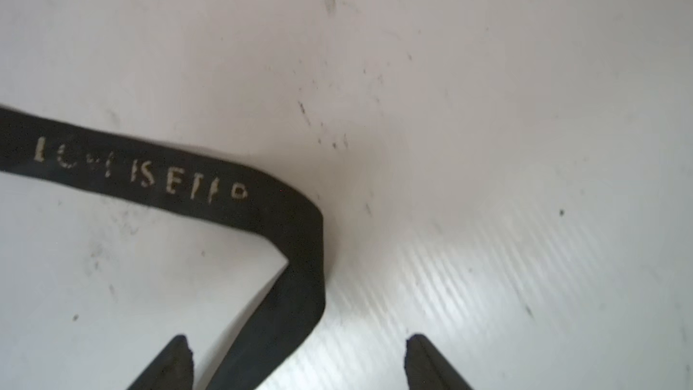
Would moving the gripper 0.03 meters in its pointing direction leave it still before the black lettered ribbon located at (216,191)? yes
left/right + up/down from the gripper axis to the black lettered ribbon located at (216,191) left: 0.032 meters, then up: 0.020 meters
